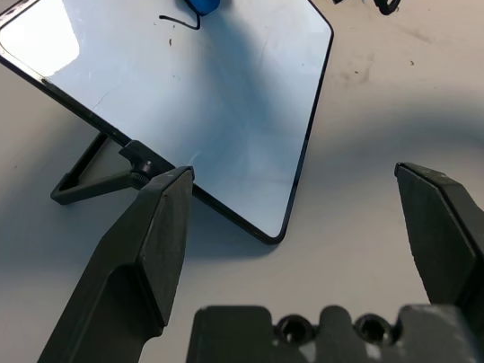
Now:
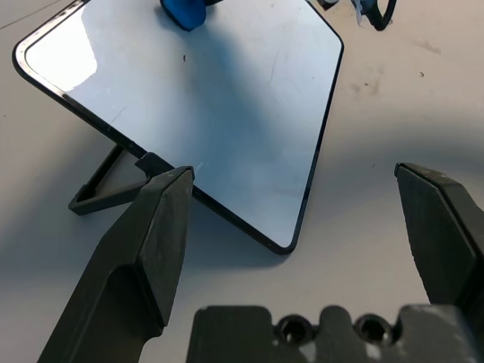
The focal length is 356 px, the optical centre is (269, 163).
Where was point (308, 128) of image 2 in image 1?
[298, 115]
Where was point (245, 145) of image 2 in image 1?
[234, 133]
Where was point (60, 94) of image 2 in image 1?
[39, 79]
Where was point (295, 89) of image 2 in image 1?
[285, 76]
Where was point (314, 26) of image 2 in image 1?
[304, 12]
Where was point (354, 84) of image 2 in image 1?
[344, 72]
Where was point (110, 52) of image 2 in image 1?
[91, 34]
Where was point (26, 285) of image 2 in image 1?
[6, 277]
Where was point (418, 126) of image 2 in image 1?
[407, 115]
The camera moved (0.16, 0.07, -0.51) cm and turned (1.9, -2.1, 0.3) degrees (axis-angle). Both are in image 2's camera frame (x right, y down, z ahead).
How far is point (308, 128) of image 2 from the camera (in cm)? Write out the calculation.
In image 1: (298, 115)
Lens distortion: small
Corrected for the turn = (298, 115) rotated by (-1.9, 2.1, -0.3) degrees = (311, 127)
Shift in x = 311 - 308 = 3 px, too small to triangulate
Depth ~ 31.2 cm
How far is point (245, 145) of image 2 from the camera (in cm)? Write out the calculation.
In image 1: (234, 133)
Lens distortion: small
Corrected for the turn = (234, 133) rotated by (-1.9, 2.1, -0.3) degrees = (247, 145)
Shift in x = 247 - 245 = 2 px, too small to triangulate
Depth ~ 25.6 cm
